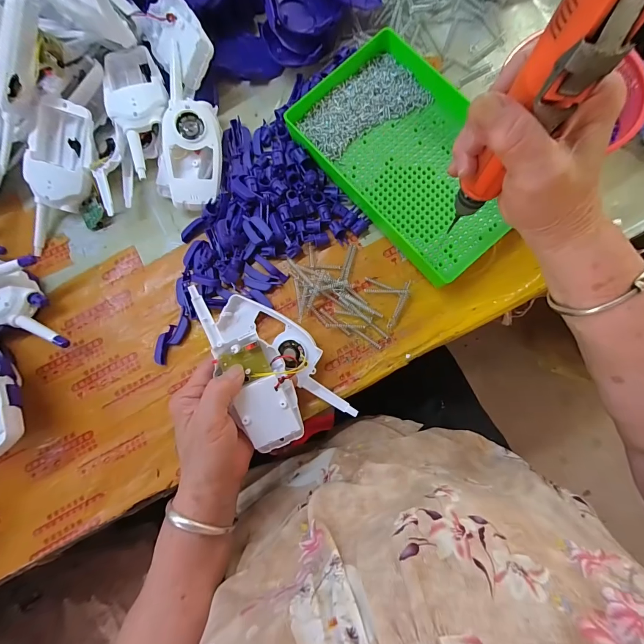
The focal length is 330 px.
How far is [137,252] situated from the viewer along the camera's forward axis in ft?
1.25

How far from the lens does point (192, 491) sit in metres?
0.27

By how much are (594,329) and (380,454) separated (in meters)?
0.20

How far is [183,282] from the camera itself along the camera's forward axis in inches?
14.18

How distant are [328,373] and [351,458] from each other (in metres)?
0.09

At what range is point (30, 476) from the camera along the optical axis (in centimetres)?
35.0

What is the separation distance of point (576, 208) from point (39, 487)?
533mm

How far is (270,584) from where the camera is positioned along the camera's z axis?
0.846ft

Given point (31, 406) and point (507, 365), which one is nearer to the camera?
point (31, 406)

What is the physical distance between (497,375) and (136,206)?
1.03m

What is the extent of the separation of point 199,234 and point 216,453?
237 mm

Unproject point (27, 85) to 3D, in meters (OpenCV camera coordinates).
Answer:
(-0.312, -0.251, 0.354)

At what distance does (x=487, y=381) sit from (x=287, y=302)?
2.982ft

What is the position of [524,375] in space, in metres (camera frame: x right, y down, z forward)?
(0.588, 0.155, 0.972)

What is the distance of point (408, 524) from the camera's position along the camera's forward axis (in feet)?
0.72

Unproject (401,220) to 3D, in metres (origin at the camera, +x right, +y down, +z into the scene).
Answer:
(0.084, -0.107, 0.351)

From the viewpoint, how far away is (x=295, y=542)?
0.905ft

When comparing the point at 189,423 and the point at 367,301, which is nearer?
the point at 189,423

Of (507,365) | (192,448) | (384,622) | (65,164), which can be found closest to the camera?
(384,622)

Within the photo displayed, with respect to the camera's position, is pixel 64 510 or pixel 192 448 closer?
pixel 192 448

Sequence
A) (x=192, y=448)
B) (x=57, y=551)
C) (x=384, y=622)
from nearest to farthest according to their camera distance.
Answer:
(x=384, y=622), (x=192, y=448), (x=57, y=551)

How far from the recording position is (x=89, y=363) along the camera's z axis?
366mm

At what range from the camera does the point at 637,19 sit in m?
0.13
